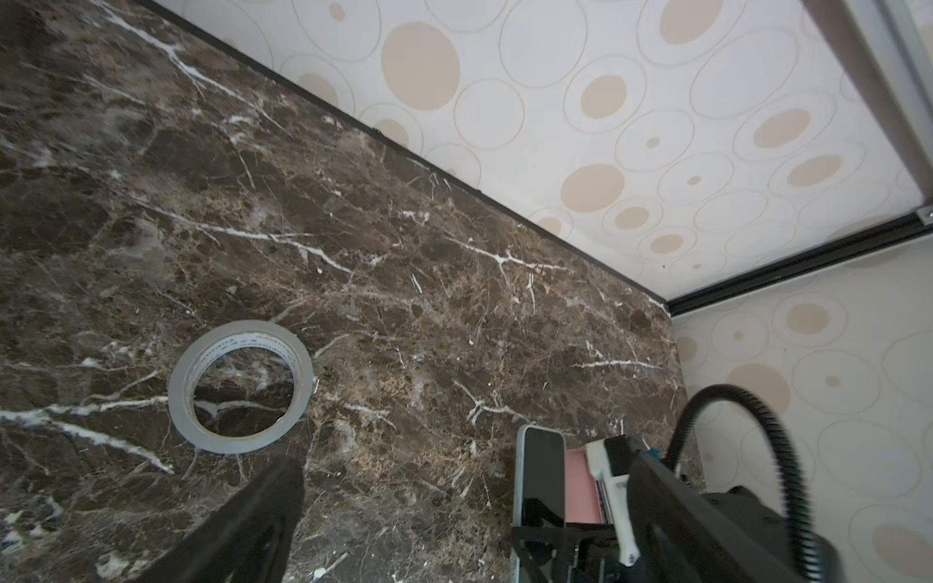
1. From which side of the photo should a sideways-moving cover start so that the phone stays visible longer than the tape roll, right or left?
a) left
b) right
a
2. In image terms, which way, left or right, should the gripper shift to go from the phone over to the tape roll?
a) right
b) left
b
